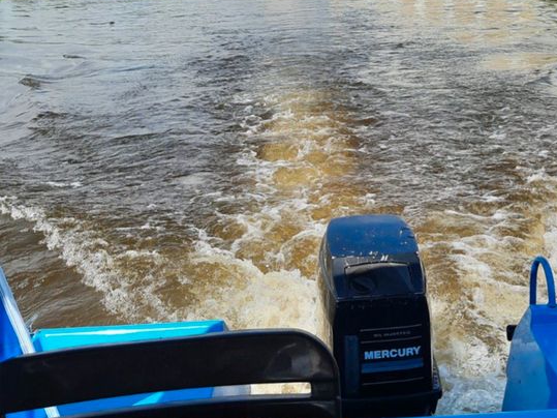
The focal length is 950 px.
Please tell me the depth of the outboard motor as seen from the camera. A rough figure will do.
~3.0 meters
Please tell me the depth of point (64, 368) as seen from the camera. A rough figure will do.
~2.6 meters
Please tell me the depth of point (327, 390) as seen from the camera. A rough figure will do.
~2.6 meters
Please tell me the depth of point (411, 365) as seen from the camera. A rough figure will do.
~3.0 meters
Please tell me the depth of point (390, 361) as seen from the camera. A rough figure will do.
~3.0 meters
